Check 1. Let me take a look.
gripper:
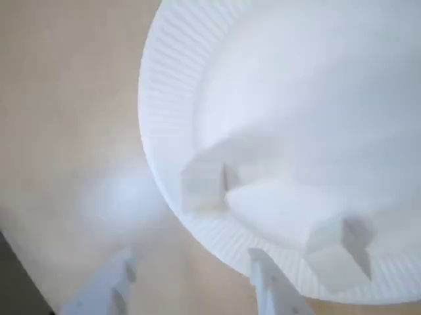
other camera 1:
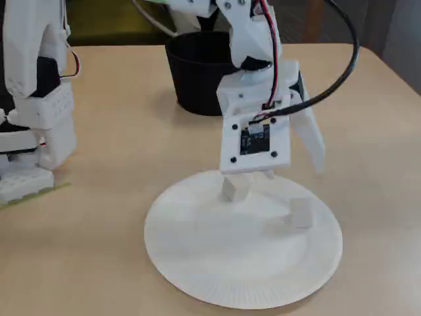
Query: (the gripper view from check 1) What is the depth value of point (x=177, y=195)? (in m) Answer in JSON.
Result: {"result_m": 0.193}
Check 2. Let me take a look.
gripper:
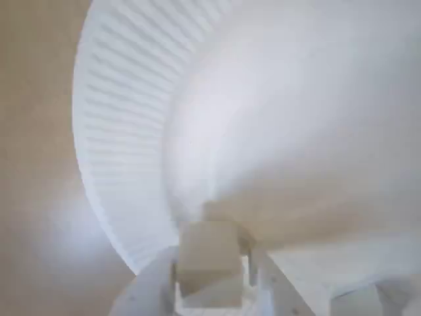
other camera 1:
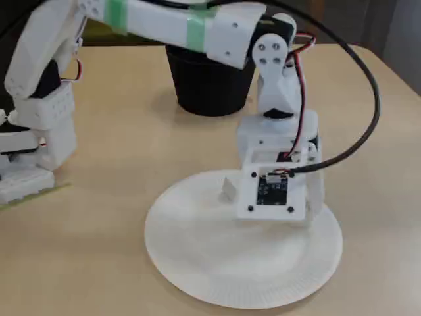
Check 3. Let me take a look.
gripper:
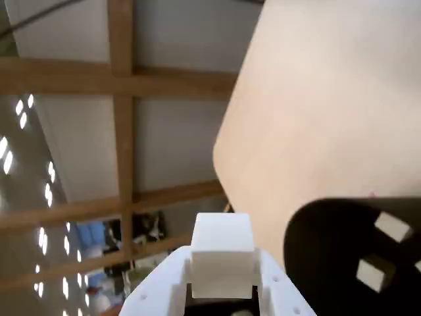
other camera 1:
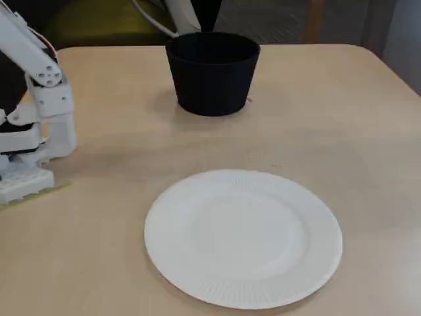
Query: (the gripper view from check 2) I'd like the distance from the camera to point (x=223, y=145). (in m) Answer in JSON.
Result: {"result_m": 0.126}
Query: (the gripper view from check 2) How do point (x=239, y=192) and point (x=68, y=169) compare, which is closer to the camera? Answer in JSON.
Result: {"result": "point (x=239, y=192)"}
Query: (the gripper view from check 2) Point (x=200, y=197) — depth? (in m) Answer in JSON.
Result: {"result_m": 0.137}
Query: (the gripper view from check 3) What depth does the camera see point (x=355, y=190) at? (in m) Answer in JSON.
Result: {"result_m": 0.334}
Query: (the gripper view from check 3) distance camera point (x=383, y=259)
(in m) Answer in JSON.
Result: {"result_m": 0.293}
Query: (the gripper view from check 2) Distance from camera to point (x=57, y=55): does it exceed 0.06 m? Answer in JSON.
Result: {"result": true}
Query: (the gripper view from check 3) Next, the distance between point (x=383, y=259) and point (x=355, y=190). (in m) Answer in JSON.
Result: {"result_m": 0.076}
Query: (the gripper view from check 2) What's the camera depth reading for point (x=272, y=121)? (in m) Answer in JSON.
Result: {"result_m": 0.119}
